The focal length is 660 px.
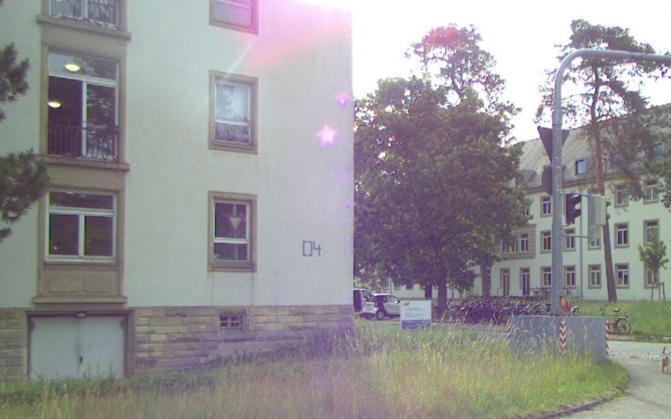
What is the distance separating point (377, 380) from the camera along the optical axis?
7.63 metres

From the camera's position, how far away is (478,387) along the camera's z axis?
314 inches

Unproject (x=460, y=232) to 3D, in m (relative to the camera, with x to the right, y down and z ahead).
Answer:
(6.70, 1.19, 35.12)

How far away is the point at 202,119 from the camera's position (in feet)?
64.1

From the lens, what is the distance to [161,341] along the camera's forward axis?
60.0ft

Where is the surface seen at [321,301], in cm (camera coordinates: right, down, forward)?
(-46, 283, 2086)

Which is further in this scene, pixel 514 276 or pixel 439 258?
pixel 514 276

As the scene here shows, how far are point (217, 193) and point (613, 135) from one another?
128ft

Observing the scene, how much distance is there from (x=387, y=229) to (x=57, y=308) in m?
18.8

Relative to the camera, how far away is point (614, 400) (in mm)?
8549

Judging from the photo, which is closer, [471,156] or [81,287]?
[81,287]

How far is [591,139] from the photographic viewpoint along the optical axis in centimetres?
4774

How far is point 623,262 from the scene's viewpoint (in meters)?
58.1

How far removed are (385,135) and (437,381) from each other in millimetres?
29772

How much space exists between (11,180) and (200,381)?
19.3 ft

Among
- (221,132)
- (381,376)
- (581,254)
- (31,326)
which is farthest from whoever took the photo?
(581,254)

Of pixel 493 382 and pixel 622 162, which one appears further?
pixel 622 162

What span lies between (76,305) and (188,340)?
10.3 ft

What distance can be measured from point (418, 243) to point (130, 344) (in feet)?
59.7

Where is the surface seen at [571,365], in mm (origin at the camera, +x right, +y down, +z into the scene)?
(3734, 2370, 10200)

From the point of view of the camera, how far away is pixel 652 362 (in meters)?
13.2

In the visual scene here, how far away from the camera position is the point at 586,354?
11.1 m

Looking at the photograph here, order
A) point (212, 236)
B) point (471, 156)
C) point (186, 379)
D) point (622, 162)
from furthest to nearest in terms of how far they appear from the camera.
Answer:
point (622, 162), point (471, 156), point (212, 236), point (186, 379)
